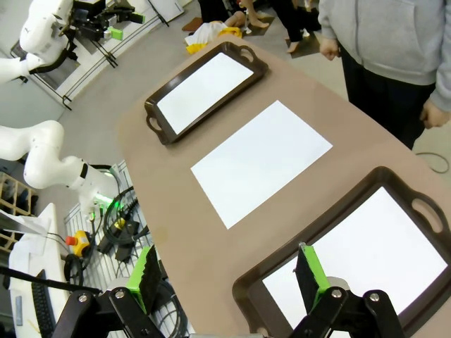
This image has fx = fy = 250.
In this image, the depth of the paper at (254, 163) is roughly 59.2 cm.
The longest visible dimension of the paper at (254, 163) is 29.2 cm.
